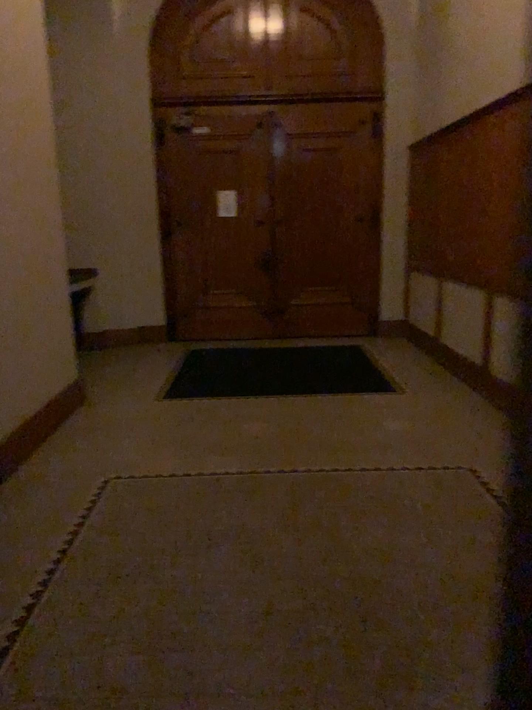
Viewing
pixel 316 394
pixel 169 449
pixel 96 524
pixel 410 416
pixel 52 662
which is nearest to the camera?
pixel 52 662

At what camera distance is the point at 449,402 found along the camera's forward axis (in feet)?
15.1

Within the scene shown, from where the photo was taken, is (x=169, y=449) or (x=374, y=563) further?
(x=169, y=449)

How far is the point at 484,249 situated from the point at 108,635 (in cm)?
370

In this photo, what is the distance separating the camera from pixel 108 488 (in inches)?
128

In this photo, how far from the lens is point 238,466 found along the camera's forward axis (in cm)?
352

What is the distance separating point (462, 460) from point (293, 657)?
1.92 m

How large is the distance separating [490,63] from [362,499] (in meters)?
3.32

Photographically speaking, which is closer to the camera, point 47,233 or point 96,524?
point 96,524

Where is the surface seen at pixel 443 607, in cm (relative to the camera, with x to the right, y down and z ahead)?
(66, 96, 218)

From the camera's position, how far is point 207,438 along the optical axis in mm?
3990

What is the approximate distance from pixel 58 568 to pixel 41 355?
7.15 ft

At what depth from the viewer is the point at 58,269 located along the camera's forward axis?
191 inches

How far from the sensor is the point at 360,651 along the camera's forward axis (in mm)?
1978

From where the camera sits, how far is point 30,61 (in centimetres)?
420

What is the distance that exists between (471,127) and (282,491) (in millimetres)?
3224

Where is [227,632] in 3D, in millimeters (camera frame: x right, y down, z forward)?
(-133, 1009, 2086)

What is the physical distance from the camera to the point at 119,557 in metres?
2.57

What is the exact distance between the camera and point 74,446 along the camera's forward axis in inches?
153

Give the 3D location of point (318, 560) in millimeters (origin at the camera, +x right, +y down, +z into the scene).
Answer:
(230, 909, 2516)

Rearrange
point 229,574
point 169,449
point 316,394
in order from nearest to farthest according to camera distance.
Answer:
point 229,574
point 169,449
point 316,394

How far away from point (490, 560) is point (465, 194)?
314 centimetres

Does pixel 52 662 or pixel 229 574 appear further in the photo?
pixel 229 574
